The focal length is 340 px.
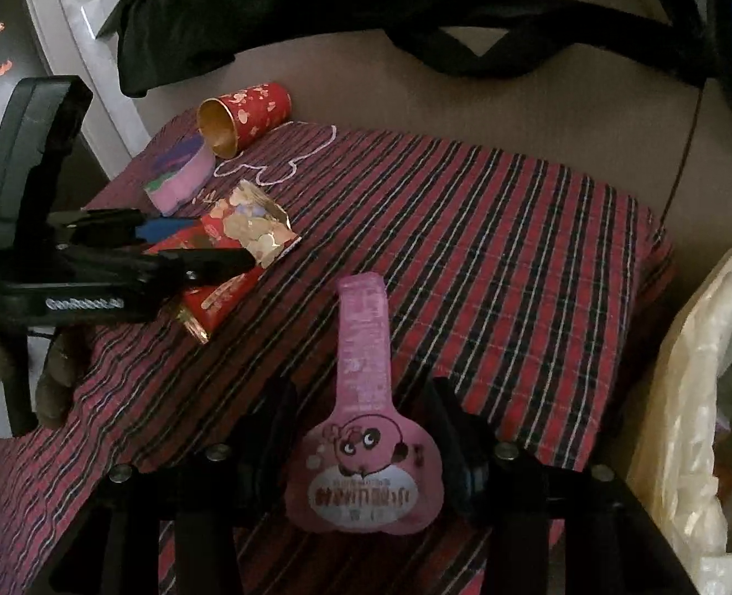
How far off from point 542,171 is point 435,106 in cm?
9.5

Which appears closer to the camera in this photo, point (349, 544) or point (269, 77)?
point (349, 544)

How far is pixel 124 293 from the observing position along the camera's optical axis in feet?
0.34

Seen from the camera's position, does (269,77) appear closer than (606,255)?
No

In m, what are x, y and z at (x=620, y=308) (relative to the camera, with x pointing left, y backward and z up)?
(-0.122, -0.129, -0.005)

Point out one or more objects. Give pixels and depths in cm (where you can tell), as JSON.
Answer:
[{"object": "lined trash bag", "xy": [721, 367]}, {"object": "pink pouch", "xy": [364, 455], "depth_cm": 9.5}]

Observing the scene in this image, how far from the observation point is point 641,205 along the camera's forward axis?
164 millimetres

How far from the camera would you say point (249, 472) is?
7.1 cm

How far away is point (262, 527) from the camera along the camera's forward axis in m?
0.10

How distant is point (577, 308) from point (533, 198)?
81mm

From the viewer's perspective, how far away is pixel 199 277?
0.14m

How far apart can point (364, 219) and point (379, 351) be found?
10.2cm

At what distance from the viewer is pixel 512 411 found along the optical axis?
114mm

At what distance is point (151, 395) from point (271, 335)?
0.07 m

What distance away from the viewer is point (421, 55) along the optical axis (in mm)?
189

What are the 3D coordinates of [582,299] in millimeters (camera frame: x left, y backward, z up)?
(-102, -136, -1)

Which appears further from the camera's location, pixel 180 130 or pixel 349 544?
pixel 180 130

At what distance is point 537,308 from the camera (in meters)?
0.14
